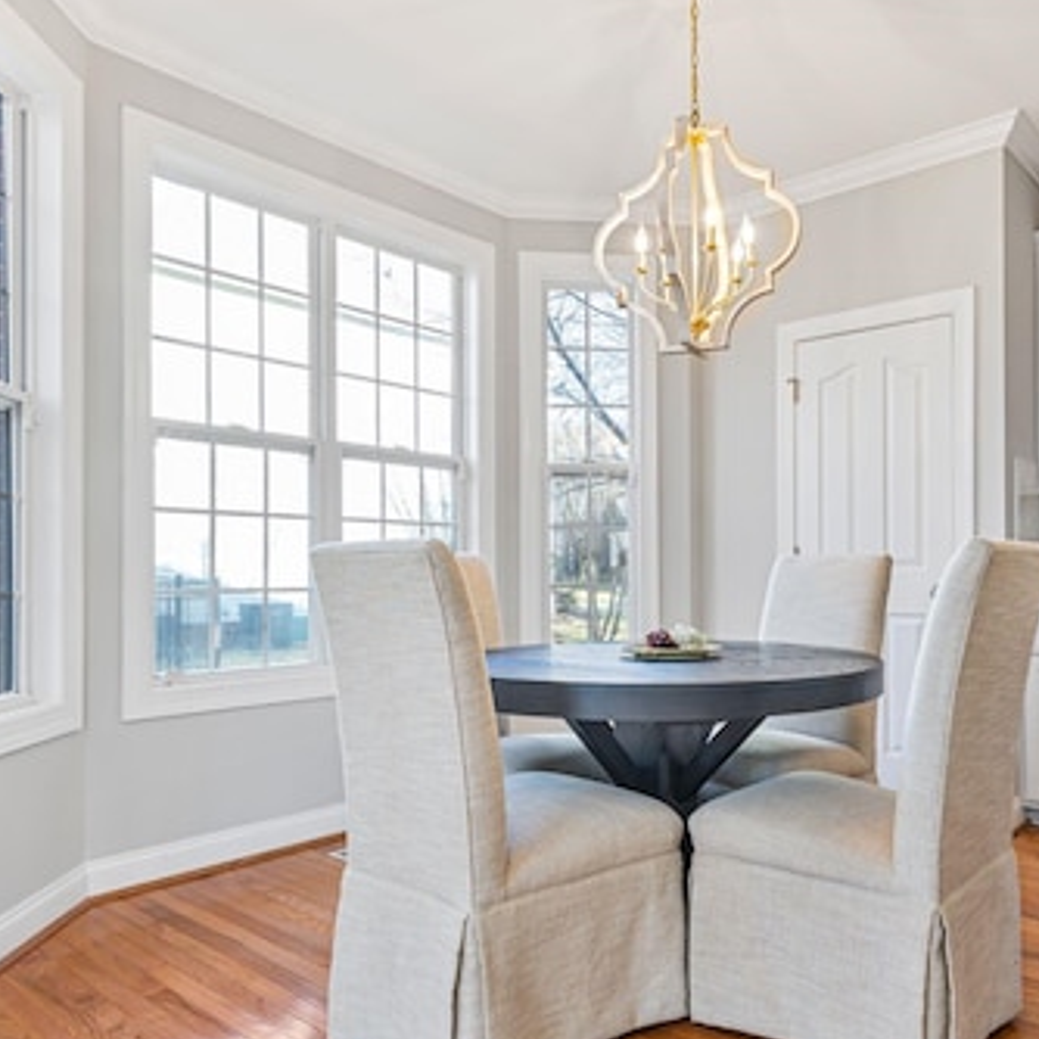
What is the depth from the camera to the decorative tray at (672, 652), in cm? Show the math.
Edge pixels: (624, 652), (719, 652)
True size across the line of sight: about 23.9 cm
Apparent size = 719 - 624 = 95 px
Focal length: about 1010 px
Depth = focal length * true size / apparent size = 1010 * 23.9 / 95 = 254.1 cm
